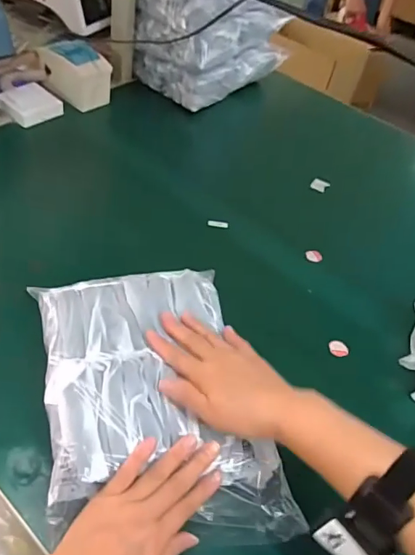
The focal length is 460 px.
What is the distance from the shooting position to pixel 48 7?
0.925 metres

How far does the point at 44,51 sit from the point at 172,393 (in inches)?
30.09

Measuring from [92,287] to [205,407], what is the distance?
199 millimetres

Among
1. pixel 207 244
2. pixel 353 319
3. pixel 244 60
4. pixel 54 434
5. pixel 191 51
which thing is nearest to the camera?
pixel 54 434

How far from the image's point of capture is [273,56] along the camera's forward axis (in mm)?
1043

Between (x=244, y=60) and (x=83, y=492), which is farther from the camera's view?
(x=244, y=60)

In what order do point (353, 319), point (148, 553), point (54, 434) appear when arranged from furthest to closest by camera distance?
point (353, 319)
point (54, 434)
point (148, 553)

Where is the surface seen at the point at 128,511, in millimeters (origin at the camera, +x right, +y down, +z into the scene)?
(-64, 191, 345)

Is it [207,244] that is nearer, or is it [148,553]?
[148,553]

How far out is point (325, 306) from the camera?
2.157 ft

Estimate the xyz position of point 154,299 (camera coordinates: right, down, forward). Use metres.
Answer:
(-0.060, 0.027, 0.511)

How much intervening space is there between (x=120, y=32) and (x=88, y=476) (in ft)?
2.823

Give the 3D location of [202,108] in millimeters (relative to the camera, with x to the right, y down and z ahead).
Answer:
(-16, -320, 960)

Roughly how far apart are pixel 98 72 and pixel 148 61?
0.120 m

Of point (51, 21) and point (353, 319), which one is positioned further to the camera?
point (51, 21)

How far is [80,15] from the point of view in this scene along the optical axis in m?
0.905

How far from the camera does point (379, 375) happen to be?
59.5 centimetres

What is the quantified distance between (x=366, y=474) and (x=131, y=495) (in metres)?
0.183

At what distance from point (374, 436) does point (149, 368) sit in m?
0.210

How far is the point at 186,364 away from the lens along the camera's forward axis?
0.428 meters

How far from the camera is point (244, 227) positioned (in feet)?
2.414

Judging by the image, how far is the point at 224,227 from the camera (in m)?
0.733

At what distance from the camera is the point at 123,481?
36.3 cm
